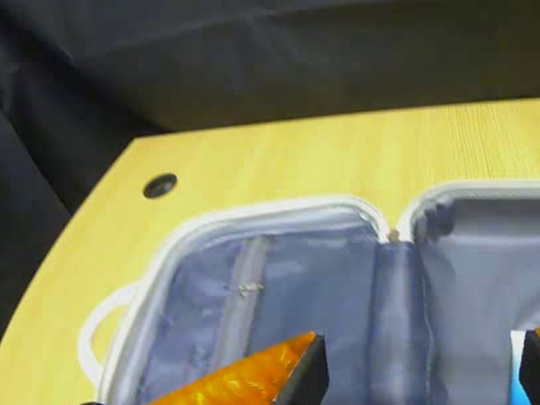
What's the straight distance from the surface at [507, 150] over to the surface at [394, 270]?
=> 0.268 m
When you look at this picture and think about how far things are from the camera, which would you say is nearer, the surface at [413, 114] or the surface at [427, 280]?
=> The surface at [427, 280]
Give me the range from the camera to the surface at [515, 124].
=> 0.458 m
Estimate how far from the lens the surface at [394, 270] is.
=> 0.280 m
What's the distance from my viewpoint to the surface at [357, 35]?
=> 0.470 m
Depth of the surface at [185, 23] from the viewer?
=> 0.521 m
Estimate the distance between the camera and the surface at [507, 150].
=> 0.427 m
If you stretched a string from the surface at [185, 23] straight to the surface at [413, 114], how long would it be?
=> 0.349 m
